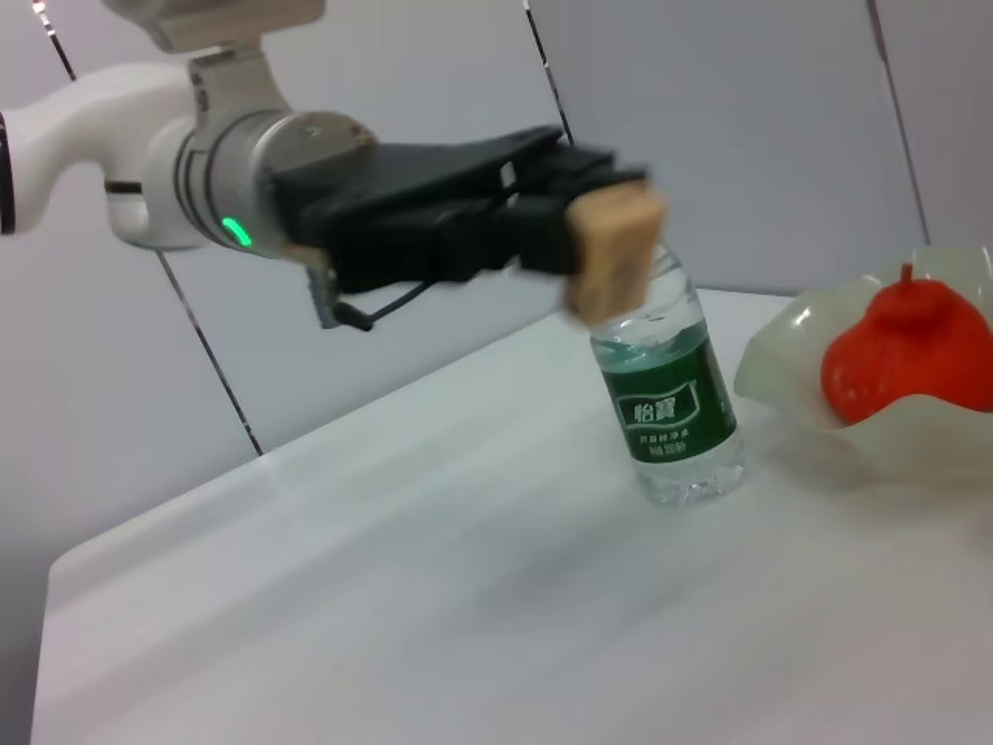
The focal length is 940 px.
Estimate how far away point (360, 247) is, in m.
0.34
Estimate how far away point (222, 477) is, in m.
0.84
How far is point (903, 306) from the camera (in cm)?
46.9
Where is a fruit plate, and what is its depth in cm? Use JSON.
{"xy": [922, 438], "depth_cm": 40.5}
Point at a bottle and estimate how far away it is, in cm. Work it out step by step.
Location: (653, 353)
Edges: (613, 399), (716, 364)
Size in the image = √((716 − 613)² + (399 − 364)²) = 109 px
True size ≈ 5.5 cm
Distance = focal length × true size / size in the image = 940 × 5.5 / 109 = 47.4 cm
